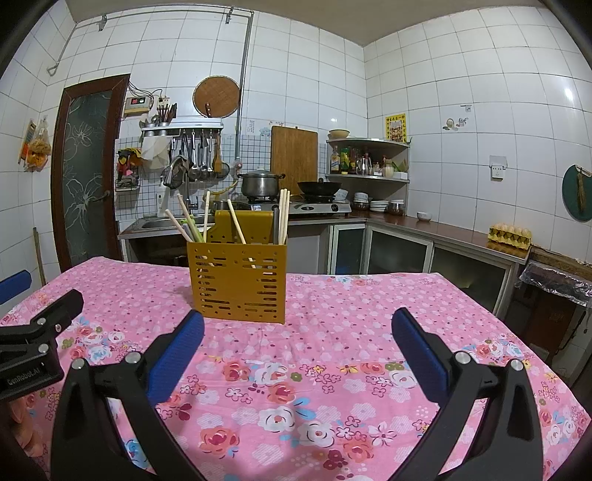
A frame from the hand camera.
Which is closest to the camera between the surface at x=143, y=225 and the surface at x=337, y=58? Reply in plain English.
Pretty sure it's the surface at x=143, y=225.
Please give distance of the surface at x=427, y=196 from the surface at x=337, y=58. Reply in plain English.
It comes to 1.65 m.
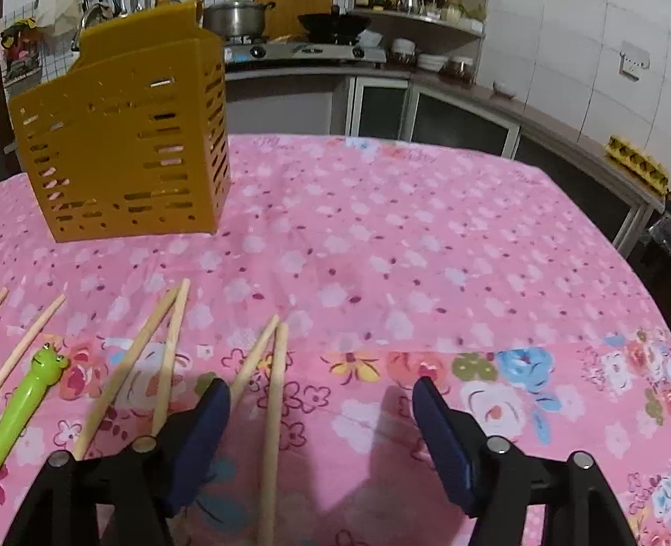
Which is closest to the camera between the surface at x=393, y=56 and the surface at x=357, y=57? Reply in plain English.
Pretty sure it's the surface at x=357, y=57.
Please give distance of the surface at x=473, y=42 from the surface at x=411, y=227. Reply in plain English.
It comes to 1.78 m.
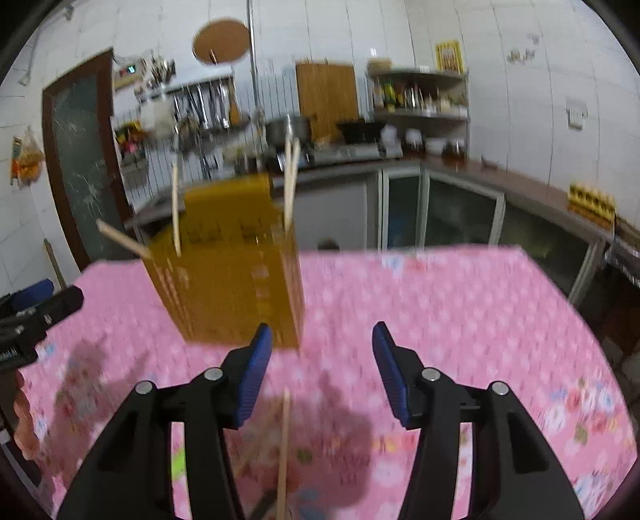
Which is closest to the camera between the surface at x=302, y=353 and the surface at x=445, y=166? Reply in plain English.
Pretty sure it's the surface at x=302, y=353.
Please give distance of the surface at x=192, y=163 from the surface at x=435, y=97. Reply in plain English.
It comes to 1.71 m.
